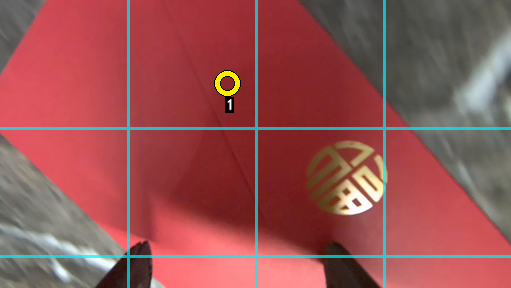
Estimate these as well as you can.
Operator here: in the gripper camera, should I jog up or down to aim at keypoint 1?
Up.
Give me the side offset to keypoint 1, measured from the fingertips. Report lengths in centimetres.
0.1 cm left.
